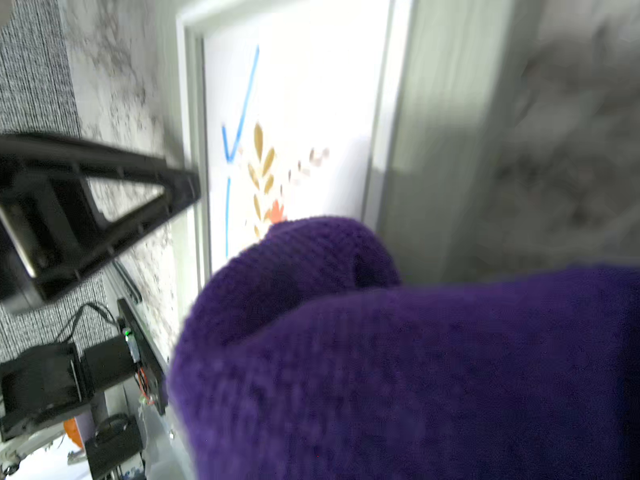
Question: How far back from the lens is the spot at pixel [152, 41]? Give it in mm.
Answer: Approximately 164 mm.

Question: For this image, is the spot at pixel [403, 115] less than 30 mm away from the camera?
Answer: No.

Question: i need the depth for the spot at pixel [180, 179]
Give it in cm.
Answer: Approximately 13 cm.

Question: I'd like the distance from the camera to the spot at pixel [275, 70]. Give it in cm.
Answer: Approximately 9 cm.

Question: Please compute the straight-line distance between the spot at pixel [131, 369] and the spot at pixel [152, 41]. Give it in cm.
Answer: Approximately 38 cm.

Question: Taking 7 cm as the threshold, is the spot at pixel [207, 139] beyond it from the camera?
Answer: Yes.

